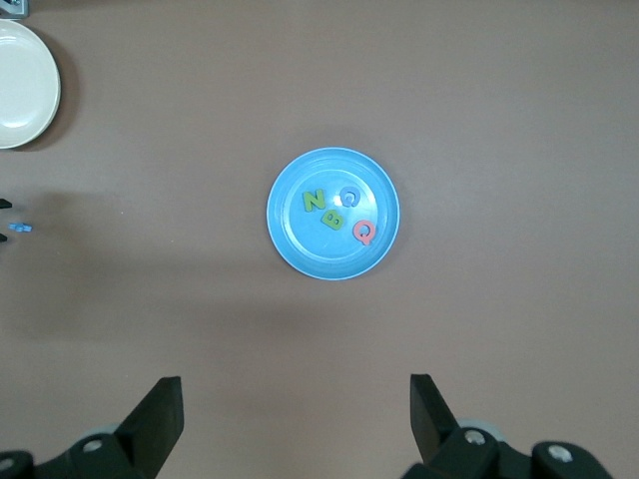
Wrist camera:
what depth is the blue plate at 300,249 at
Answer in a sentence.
The estimated depth of the blue plate at 300,249 from the camera is 598 mm.
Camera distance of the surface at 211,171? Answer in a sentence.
As far as I can tell, the surface at 211,171 is 611 mm from the camera.
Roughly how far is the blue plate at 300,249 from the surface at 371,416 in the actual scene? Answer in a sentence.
The vector from the blue plate at 300,249 to the surface at 371,416 has a length of 289 mm.
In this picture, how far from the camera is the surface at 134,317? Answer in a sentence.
The range from the camera to the surface at 134,317 is 633 mm.
